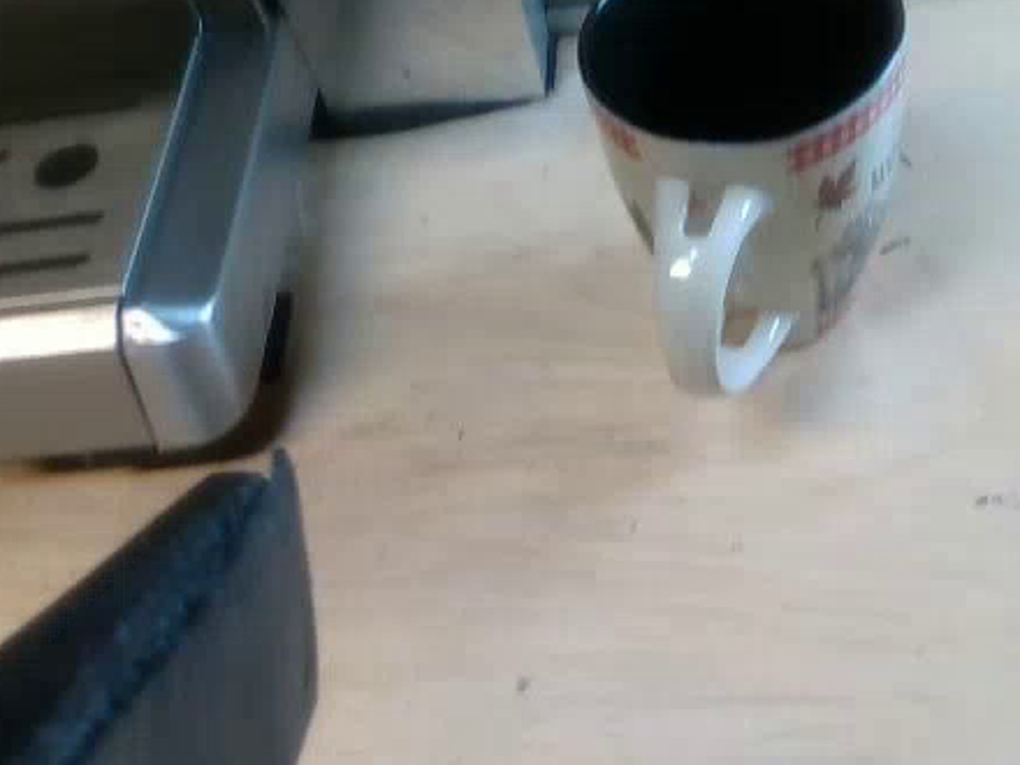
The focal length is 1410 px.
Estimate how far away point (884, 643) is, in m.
0.35
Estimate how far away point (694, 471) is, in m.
0.39
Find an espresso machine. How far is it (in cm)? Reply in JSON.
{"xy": [105, 91], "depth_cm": 45.1}
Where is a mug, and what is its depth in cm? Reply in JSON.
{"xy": [742, 52], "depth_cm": 40.8}
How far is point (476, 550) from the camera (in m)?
0.38
